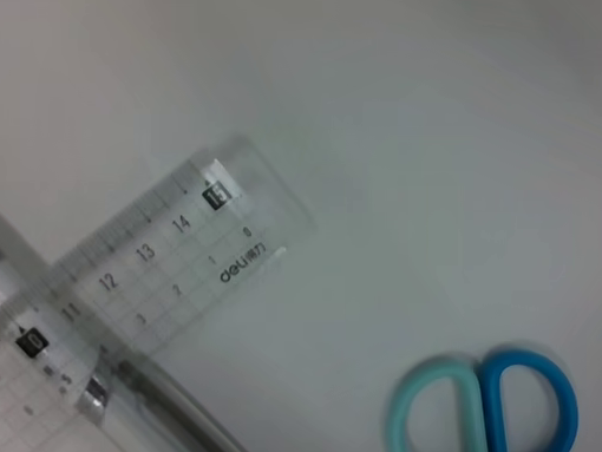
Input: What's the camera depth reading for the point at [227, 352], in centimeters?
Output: 17.6 cm
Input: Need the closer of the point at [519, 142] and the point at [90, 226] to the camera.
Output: The point at [90, 226]
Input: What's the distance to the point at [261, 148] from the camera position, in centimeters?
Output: 18.1 cm
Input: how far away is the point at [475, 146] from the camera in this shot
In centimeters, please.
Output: 19.6 cm
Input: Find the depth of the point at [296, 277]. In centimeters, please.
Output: 18.1 cm
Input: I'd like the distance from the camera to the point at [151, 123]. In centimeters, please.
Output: 17.5 cm
